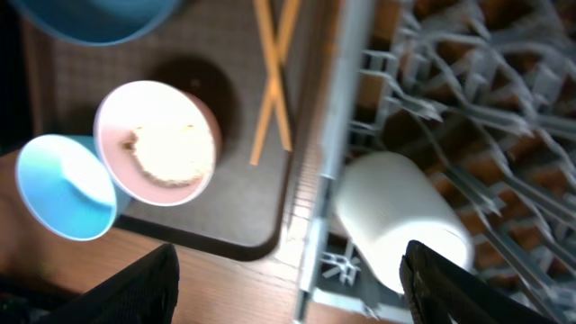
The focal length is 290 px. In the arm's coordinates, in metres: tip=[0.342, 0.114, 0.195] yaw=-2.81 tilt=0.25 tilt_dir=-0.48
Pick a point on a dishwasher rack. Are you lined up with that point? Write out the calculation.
Dishwasher rack: pixel (338, 283)
Spot straight below the gripper: (321, 146)
Error right in the picture ≈ 0.024 m
Error up in the picture ≈ -0.110 m
Picture right, in the arm's axes = (cos(yaw), sin(yaw)) = (cos(-2.81), sin(-2.81)) = (-0.946, -0.326)
Picture up, in the arm's axes = (-sin(yaw), cos(yaw)) = (0.326, -0.946)
Move = error right × picture right + error up × picture up = 0.024 × (-0.946, -0.326) + (-0.110) × (0.326, -0.946) = (-0.059, 0.096) m
Goal = tip + move = (0.342, 0.114) + (-0.059, 0.096) = (0.283, 0.210) m
Length of the move = √((-0.059)² + 0.096²) = 0.113 m
Lined up (within 0.02 m)? 0.113 ≥ 0.02, so no
